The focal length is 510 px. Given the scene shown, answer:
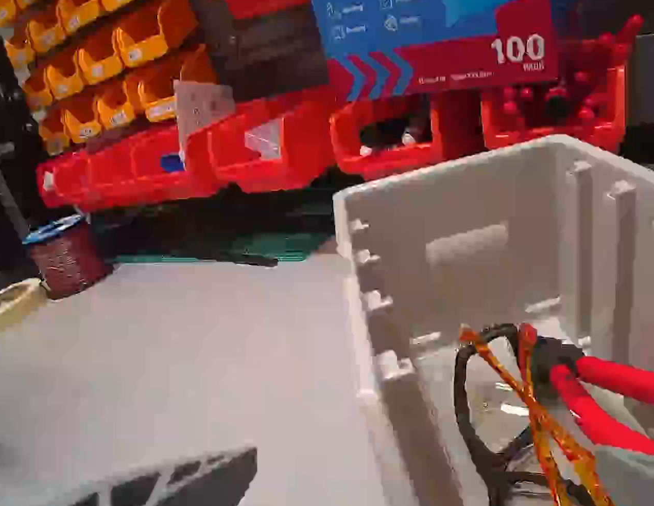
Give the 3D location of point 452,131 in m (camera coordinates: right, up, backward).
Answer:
(0.097, 0.100, -0.401)

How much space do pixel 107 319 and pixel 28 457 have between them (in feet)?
0.74

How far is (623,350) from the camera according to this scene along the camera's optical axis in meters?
0.24

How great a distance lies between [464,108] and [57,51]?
2.430 ft

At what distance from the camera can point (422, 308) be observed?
1.058 feet

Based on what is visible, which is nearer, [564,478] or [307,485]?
[564,478]

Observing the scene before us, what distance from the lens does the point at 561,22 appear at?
0.34 m

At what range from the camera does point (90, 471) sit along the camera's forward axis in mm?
345

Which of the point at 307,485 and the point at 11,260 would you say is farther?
the point at 11,260

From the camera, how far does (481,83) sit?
14.24 inches

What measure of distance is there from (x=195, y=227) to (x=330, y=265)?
0.34m

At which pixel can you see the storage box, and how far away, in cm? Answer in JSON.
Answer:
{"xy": [595, 254], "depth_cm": 25.4}

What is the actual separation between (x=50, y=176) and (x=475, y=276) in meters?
0.73

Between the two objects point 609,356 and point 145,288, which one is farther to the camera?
point 145,288

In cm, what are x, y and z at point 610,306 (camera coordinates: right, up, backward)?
(14.6, -2.5, -23.8)

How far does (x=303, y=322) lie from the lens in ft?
1.47

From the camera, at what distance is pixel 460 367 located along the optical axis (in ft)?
0.94

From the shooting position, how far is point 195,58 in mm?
693
